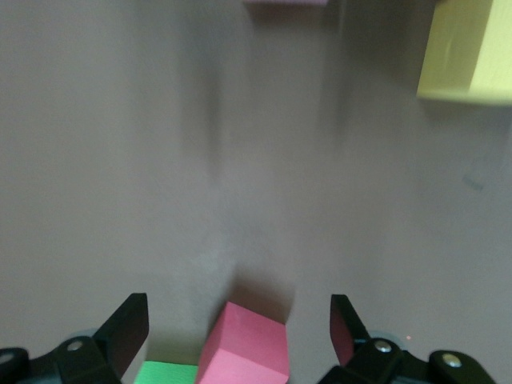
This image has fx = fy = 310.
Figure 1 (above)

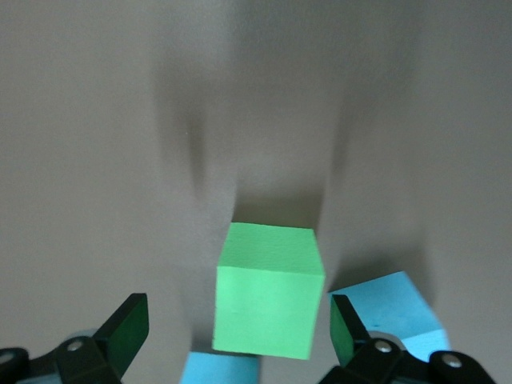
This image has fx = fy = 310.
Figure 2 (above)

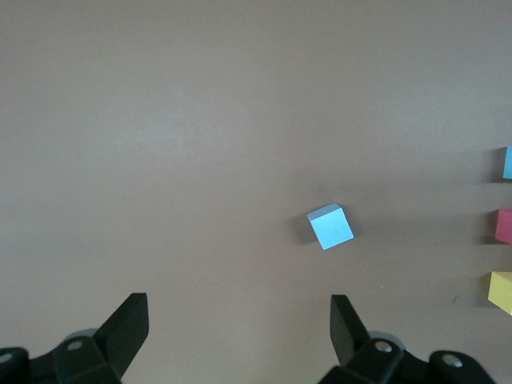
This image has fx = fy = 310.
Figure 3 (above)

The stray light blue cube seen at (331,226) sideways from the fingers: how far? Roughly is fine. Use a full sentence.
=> To line the gripper up with the stray light blue cube seen at (331,226), it needs to move 14 centimetres to the right.
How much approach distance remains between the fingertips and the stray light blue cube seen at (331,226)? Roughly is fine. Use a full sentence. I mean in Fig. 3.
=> Projected onto the approach axis, the distance from the fingertips to the stray light blue cube seen at (331,226) comes to 39 centimetres.
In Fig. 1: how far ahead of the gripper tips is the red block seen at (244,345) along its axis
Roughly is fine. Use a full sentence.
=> Measured along the approach axis, the fingertips are short of the red block seen at (244,345) by 7 centimetres.
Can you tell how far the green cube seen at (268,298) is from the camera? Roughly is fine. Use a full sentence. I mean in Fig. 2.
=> The range from the camera to the green cube seen at (268,298) is 18 centimetres.
